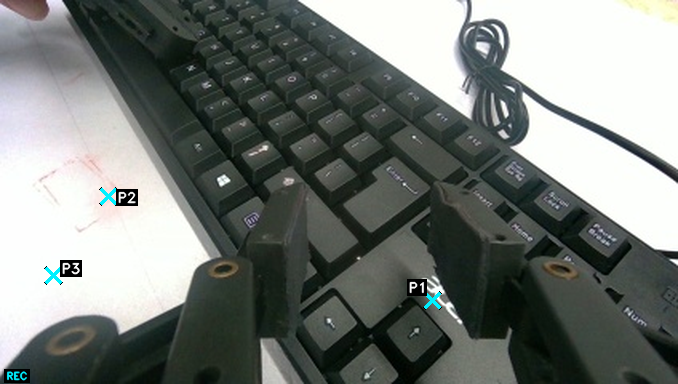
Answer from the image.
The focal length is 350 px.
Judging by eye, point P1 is 119 mm from the camera.
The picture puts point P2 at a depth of 162 mm.
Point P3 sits 138 mm from the camera.
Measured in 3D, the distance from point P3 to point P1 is 148 mm.
